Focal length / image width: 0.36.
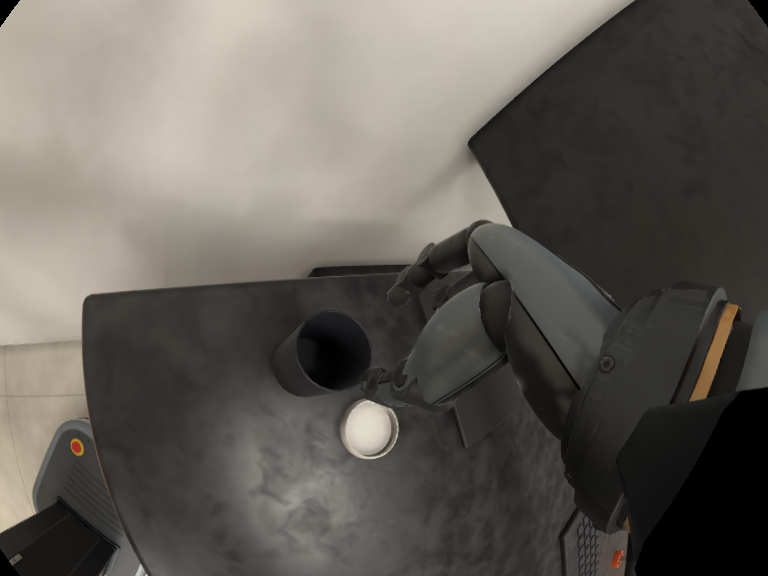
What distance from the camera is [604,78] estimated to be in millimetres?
200

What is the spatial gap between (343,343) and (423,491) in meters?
0.240

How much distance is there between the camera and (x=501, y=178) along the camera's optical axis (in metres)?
0.358

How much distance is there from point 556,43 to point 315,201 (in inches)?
17.65

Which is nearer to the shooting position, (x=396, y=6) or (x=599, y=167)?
(x=396, y=6)

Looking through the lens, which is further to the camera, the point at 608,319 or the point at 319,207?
the point at 319,207

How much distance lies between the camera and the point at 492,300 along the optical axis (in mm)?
82

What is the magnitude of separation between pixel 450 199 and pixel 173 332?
0.548 meters

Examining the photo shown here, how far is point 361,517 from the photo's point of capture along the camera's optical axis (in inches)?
9.95

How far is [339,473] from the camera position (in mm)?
267

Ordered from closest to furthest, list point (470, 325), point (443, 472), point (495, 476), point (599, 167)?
point (470, 325) → point (599, 167) → point (443, 472) → point (495, 476)

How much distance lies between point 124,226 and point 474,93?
1.842 feet

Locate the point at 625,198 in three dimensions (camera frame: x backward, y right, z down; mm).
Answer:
(-222, 274, -102)

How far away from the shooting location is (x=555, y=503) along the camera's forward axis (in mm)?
431

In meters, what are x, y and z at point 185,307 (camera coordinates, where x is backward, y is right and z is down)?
(-0.249, -0.215, 0.021)

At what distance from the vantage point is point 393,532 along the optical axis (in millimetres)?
260

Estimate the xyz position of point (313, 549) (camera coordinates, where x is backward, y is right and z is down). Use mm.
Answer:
(-207, -78, 291)

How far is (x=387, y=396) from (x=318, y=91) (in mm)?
306

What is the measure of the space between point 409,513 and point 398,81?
537mm

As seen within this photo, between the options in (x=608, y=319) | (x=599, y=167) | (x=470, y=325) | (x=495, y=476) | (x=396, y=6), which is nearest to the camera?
(x=608, y=319)

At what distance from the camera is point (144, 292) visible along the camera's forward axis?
0.746 ft

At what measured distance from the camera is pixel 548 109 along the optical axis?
0.910 feet

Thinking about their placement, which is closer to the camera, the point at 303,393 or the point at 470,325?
the point at 470,325
